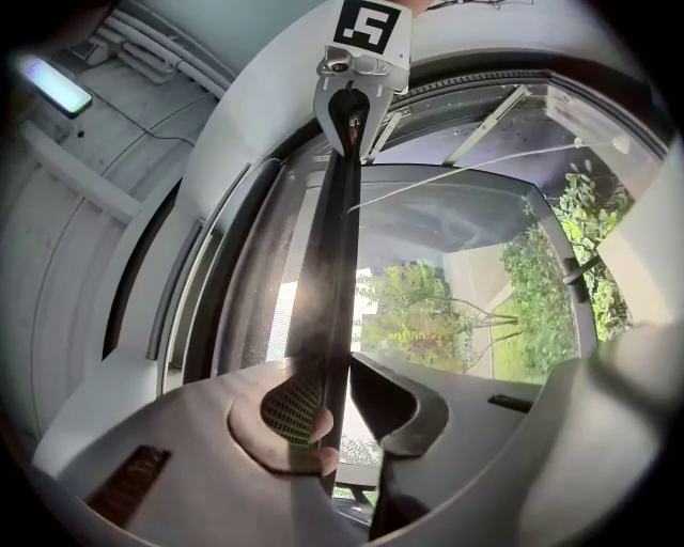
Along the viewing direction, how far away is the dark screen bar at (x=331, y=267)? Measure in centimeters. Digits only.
12.0
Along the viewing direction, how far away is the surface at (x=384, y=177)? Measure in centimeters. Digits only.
40.5
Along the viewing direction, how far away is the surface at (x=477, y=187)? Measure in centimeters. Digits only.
35.4
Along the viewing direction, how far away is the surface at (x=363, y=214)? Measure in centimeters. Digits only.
39.2
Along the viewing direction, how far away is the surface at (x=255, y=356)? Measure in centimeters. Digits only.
24.9
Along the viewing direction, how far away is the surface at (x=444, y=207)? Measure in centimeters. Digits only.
36.3
